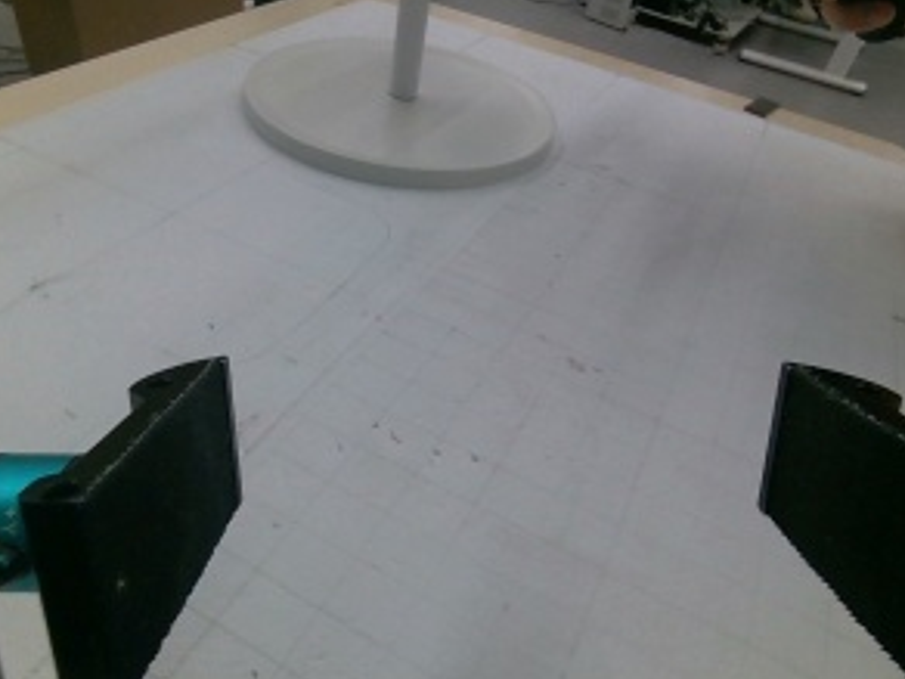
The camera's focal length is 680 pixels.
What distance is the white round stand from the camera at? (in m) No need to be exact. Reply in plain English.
About 0.43 m.
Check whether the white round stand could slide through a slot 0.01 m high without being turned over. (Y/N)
N
